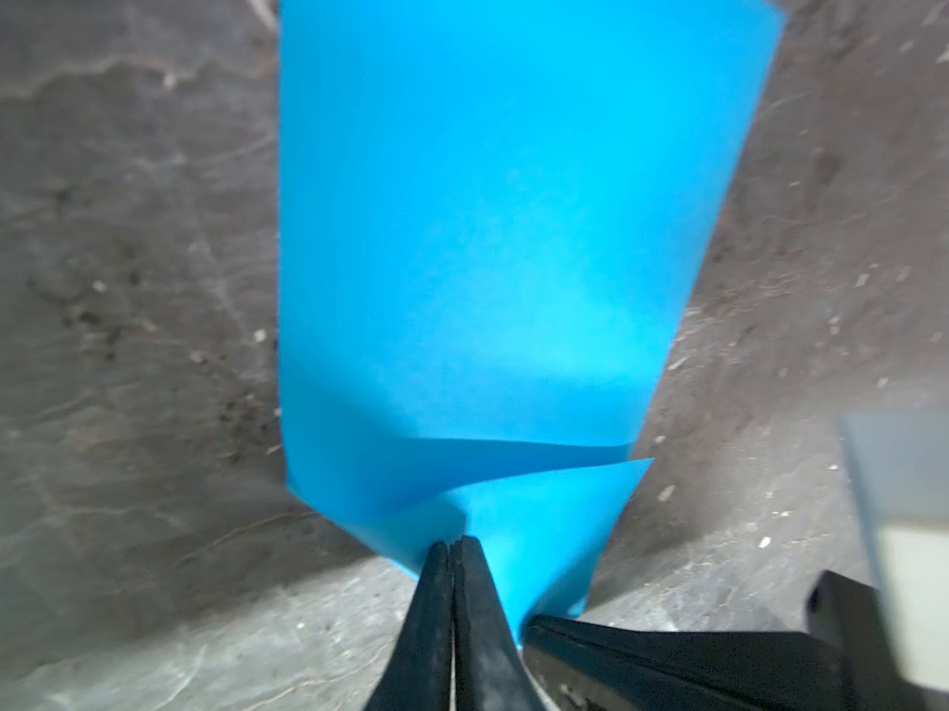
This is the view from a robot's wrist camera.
Operator: Can you confirm the paper located at 502,248 lies to the right of the end effector? Answer in JSON.
Robot: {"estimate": true}
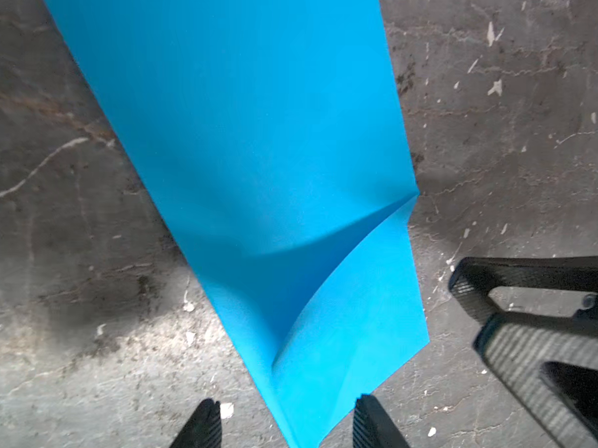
Operator: Can you confirm the folded bright blue paper located at 250,156 lies to the right of the end effector? Answer in JSON.
Robot: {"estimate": false}
